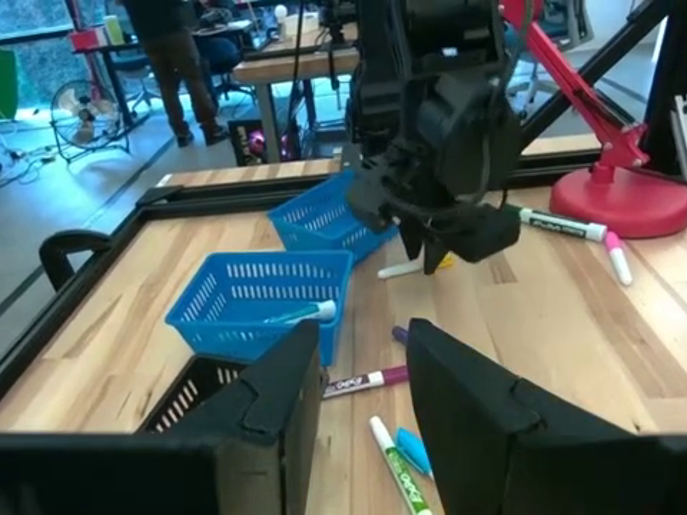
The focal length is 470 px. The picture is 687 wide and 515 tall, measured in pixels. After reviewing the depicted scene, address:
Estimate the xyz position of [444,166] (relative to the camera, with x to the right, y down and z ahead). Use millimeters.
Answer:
(70, -63, 327)

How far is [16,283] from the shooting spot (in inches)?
91.41

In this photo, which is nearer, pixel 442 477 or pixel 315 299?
pixel 442 477

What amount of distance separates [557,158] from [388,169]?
15.02 inches

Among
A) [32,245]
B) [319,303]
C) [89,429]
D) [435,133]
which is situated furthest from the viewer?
[32,245]

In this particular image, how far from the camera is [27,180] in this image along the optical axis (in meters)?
3.705

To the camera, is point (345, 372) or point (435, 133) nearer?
point (435, 133)

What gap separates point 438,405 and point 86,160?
458.4 cm

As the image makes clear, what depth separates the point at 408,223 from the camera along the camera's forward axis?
0.457m

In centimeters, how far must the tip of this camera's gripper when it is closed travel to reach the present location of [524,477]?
5.5

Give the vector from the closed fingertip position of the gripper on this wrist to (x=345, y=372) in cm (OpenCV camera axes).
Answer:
(-0.4, 7.9, 28.8)

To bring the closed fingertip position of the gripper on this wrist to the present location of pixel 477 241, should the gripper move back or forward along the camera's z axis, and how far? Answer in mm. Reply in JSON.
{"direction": "forward", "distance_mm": 282}

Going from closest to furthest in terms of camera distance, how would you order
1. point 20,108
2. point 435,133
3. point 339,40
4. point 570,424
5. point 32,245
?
point 570,424, point 435,133, point 339,40, point 32,245, point 20,108

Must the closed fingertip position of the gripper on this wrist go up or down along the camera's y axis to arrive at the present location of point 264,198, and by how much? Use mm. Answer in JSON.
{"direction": "up", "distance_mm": 108}

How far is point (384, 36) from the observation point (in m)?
0.552

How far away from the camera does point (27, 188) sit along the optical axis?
11.604 feet

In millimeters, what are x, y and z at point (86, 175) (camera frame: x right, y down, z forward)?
(-2074, -664, 3639)

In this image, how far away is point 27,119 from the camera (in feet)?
14.932

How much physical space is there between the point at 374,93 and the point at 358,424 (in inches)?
15.65

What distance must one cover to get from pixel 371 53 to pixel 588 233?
32.5cm

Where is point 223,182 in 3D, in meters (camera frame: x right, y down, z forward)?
(-0.197, -0.123, 0.753)

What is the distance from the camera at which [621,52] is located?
554mm

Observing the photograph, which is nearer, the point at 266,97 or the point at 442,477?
the point at 442,477

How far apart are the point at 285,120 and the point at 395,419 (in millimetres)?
2067

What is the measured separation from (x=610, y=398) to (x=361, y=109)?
0.416m

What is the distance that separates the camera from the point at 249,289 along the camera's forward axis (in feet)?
1.586

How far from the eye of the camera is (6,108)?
437.1cm
